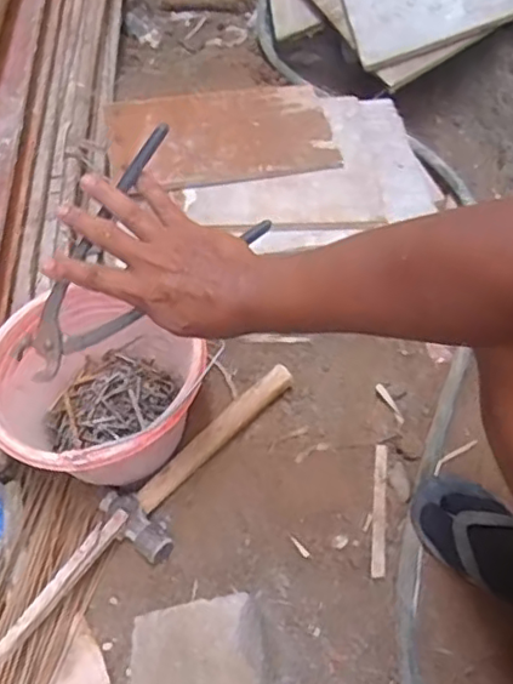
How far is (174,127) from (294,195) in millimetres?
211

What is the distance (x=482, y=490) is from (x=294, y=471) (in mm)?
242

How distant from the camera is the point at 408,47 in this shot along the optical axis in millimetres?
1205

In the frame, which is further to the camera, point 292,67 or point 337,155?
point 292,67

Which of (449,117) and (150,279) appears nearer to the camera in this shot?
(150,279)

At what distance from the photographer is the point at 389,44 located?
121.7 cm

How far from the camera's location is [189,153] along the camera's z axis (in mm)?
940

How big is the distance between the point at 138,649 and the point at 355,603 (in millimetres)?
262

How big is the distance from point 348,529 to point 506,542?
0.18m

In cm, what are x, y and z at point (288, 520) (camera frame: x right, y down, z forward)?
(4.0, 21.7, 85.7)

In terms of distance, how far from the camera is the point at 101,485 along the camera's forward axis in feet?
2.86

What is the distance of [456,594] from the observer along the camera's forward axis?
797mm

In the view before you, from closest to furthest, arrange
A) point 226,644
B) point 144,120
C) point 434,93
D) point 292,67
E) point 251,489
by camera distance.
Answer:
1. point 226,644
2. point 251,489
3. point 144,120
4. point 434,93
5. point 292,67

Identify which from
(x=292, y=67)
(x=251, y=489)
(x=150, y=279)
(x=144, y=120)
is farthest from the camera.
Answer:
(x=292, y=67)

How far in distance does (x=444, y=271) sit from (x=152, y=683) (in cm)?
49.7

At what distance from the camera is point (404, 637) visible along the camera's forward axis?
0.78m

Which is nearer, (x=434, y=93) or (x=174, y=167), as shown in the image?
(x=174, y=167)

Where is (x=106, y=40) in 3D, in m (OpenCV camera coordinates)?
(-0.307, -0.621, 1.370)

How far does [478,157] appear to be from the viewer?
50.15 inches

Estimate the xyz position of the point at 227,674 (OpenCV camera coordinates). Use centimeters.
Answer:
(-2.6, 30.9, 66.6)

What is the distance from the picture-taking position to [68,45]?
47.55 inches

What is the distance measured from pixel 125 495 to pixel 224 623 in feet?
0.74

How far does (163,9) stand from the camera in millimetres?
1669
